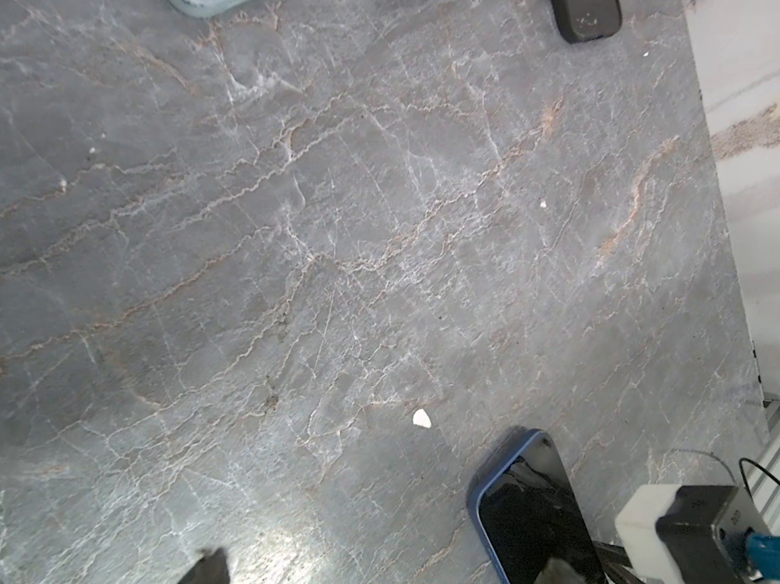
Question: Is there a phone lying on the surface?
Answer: Yes, a phone is lying near the bottom of the photo.

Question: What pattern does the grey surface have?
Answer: Marble-like veins

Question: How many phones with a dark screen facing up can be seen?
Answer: One

Question: Which side of the fingers is the spot near (700, 531) on, and how far over in millimeters? Answer in JSON. Use signs: + is right.
Answer: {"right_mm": 124}

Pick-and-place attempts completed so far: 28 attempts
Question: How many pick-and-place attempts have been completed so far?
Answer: 28 attempts

Question: How far forward must the end effector still travel before its fingertips draw level with the spot near (700, 531) in millimeters? Answer in JSON.
Answer: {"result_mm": 54}

